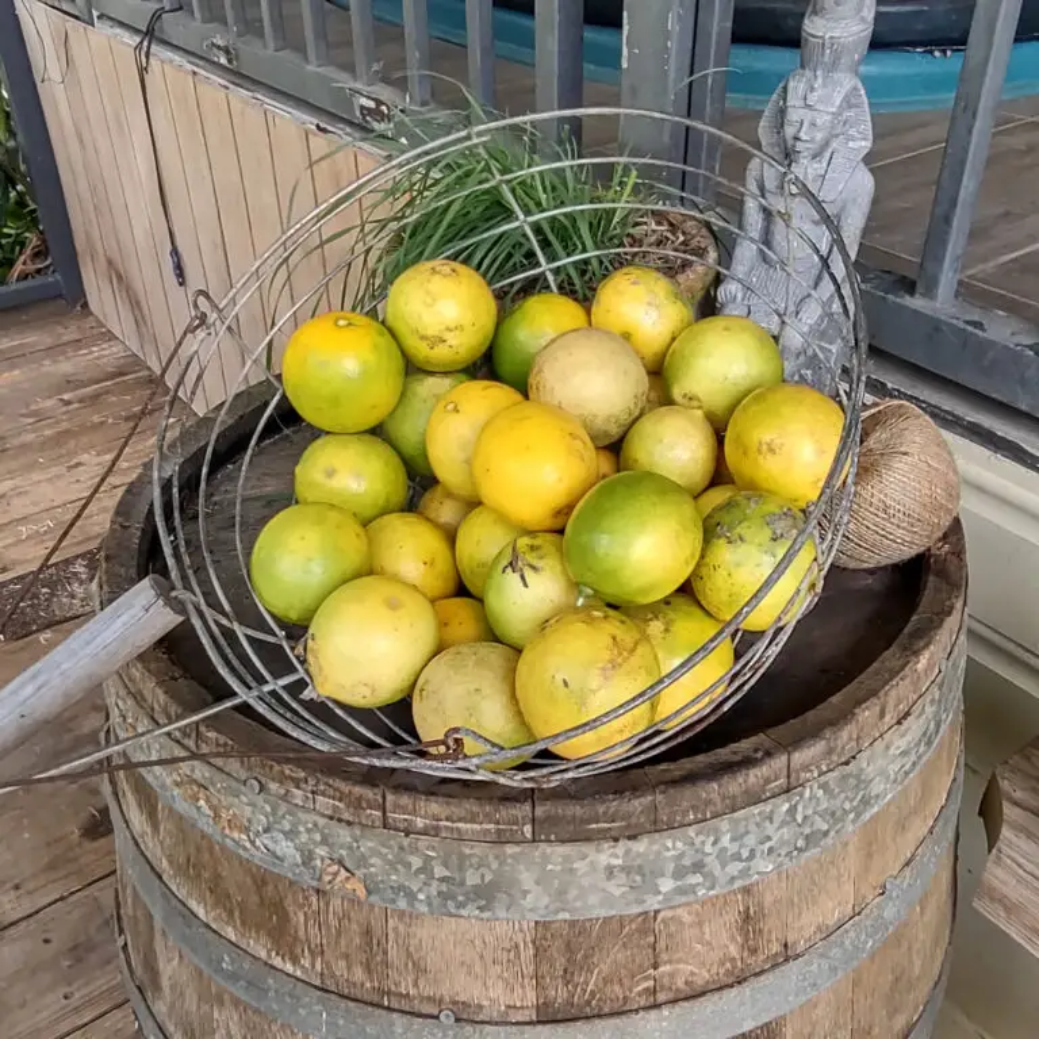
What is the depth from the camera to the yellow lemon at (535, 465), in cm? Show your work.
Opposite edges: (533, 401), (533, 530)
Real span parallel to the image plane ≈ 8.6 cm
Apparent span = 530 − 401 = 129 px
Focal length ≈ 1100 px
Depth = focal length × real span / apparent span = 1100 × 8.6 / 129 = 73.3 cm
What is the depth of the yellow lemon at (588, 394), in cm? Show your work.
Opposite edges: (544, 347), (640, 415)
Real span parallel to the image plane ≈ 8.6 cm
Apparent span = √((640 − 544)² + (415 − 347)²) = 118 px
Depth = focal length × real span / apparent span = 1100 × 8.6 / 118 = 80.2 cm
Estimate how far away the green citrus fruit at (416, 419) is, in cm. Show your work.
Opposite edges: (456, 373), (416, 476)
Real span parallel to the image plane ≈ 8.9 cm
Apparent span = √((456 − 416)² + (476 − 373)²) = 110 px
Depth = focal length × real span / apparent span = 1100 × 8.9 / 110 = 89.0 cm
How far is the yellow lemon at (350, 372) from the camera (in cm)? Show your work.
Opposite edges: (281, 372), (405, 372)
Real span parallel to the image plane ≈ 9.4 cm
Apparent span = 405 − 281 = 124 px
Depth = focal length × real span / apparent span = 1100 × 9.4 / 124 = 83.4 cm
